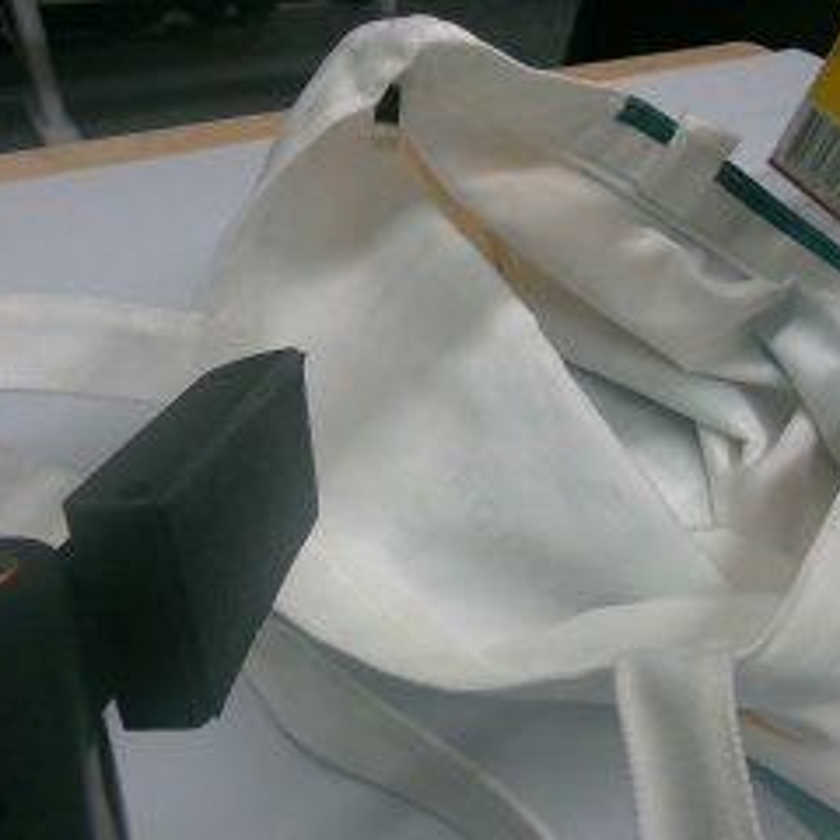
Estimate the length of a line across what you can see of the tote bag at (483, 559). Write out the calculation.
True size ≈ 24.6 cm
Edge pixels: (350, 772), (730, 167)
Size in the image = √((730 - 350)² + (772 - 167)²) = 714 px
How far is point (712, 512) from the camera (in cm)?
29.1
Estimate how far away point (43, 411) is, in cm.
27.6
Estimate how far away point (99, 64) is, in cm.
169.5
